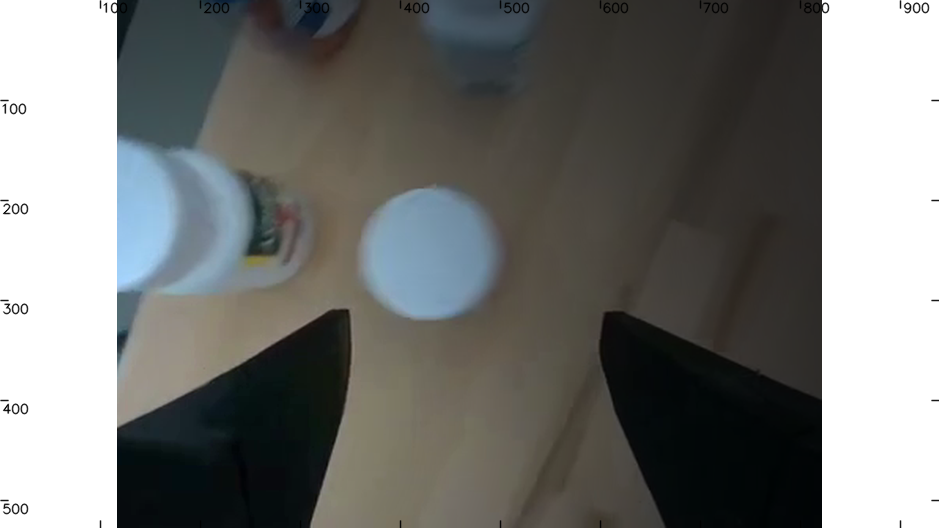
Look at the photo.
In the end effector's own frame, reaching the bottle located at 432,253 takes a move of 12 millimetres left, 5 millimetres up and 39 millimetres forward.
